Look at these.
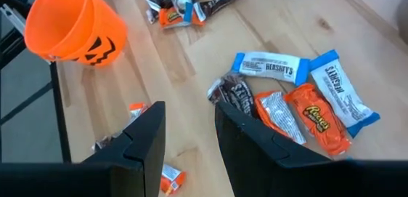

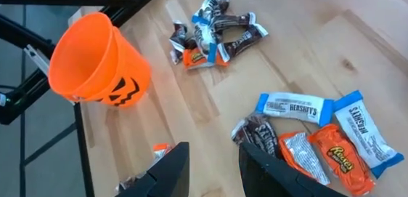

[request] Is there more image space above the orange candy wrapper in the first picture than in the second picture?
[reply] no
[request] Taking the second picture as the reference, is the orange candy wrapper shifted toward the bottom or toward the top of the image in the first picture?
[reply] toward the top
